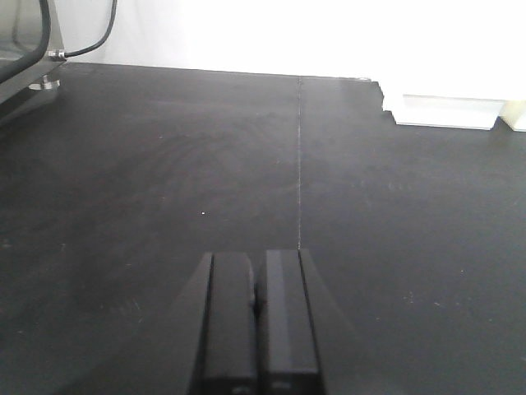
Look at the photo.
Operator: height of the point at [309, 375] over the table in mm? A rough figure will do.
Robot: 173 mm.
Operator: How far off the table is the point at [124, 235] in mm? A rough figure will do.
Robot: 0 mm.
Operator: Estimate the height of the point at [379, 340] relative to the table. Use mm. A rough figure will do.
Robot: 0 mm.
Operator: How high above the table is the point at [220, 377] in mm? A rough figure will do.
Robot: 170 mm.
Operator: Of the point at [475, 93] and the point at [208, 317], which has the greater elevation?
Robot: The point at [208, 317].
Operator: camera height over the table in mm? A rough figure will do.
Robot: 238 mm.
